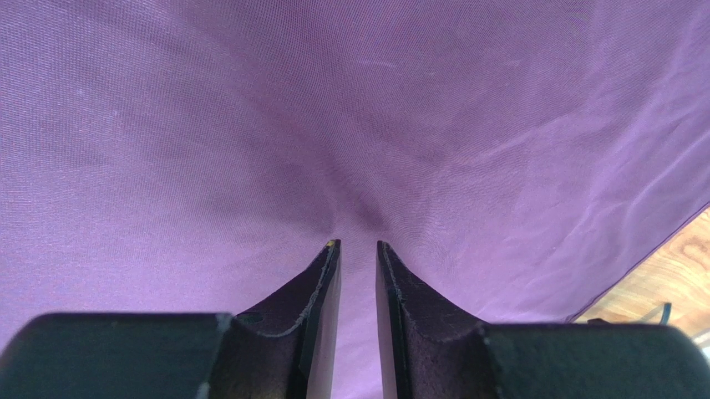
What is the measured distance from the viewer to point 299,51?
0.106 m

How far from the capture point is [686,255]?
30.9 cm

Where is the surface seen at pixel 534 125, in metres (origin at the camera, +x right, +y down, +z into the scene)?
(0.075, -0.033, 0.154)

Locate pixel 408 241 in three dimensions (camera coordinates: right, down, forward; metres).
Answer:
(0.024, 0.019, 0.177)

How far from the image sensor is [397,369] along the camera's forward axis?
6.8 cm

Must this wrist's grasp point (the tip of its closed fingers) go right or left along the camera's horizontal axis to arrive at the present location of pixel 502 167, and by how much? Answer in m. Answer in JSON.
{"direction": "right", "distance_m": 0.066}

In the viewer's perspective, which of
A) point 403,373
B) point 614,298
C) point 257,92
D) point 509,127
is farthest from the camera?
point 614,298

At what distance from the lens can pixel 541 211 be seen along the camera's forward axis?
196mm

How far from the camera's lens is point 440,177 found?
156 mm

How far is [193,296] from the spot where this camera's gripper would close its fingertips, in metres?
0.075

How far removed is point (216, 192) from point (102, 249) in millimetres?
46

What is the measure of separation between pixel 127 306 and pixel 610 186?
25.0 cm

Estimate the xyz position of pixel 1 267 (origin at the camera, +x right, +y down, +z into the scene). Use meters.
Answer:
(-0.121, 0.022, 0.120)

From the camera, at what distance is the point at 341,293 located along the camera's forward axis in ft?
0.618

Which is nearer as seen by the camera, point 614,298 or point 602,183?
point 602,183

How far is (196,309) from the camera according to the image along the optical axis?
0.532 feet

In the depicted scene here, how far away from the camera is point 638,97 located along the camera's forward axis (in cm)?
16.3

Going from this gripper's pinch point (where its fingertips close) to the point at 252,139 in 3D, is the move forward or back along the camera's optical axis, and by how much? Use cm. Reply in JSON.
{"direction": "back", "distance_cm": 3.1}

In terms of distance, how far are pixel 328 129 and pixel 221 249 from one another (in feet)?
0.214

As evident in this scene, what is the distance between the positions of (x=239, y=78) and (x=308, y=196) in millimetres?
51

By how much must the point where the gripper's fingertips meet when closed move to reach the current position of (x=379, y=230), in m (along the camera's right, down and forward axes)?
(0.009, -0.007, 0.016)

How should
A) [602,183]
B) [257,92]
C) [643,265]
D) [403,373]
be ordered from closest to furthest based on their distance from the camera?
[403,373]
[257,92]
[602,183]
[643,265]

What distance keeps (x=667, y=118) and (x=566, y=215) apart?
0.220 feet

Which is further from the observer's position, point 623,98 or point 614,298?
point 614,298

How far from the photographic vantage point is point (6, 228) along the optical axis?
0.368ft

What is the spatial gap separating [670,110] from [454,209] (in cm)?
11.9
